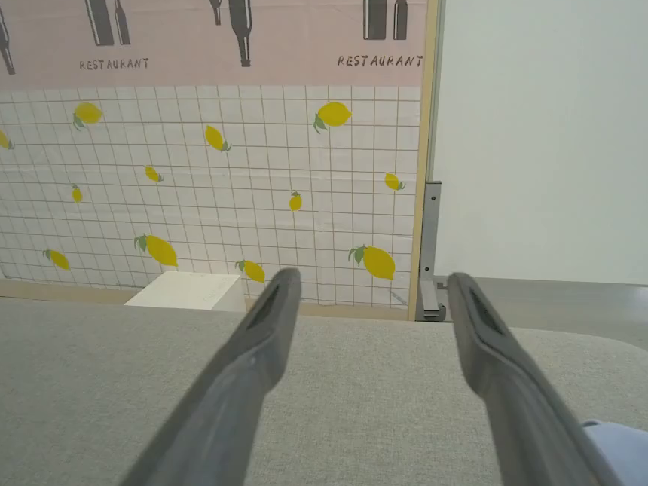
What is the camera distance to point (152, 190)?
980 millimetres

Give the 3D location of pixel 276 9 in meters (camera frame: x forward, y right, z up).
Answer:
(0.760, -0.092, 0.471)

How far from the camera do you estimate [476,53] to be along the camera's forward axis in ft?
2.79

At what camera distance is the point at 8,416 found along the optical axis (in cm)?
33.5

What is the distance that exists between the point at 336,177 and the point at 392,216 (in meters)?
0.16

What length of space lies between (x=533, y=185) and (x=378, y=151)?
17.74 inches

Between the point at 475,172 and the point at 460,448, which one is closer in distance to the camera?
the point at 460,448

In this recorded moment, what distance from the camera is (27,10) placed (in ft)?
2.82

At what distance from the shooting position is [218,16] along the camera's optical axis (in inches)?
30.98

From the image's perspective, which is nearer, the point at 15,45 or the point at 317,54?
the point at 317,54

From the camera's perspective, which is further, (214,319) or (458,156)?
(458,156)

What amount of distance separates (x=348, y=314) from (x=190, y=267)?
1.479 feet

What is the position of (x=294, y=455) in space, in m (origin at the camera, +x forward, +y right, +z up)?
(0.283, -0.021, -0.161)

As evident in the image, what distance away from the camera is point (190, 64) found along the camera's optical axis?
0.84 m

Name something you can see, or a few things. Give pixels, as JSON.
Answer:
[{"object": "metal stand", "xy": [429, 242]}]

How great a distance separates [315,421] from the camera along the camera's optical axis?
31.2 centimetres

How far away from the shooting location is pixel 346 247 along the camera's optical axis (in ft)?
3.05

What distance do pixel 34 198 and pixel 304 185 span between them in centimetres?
76.0
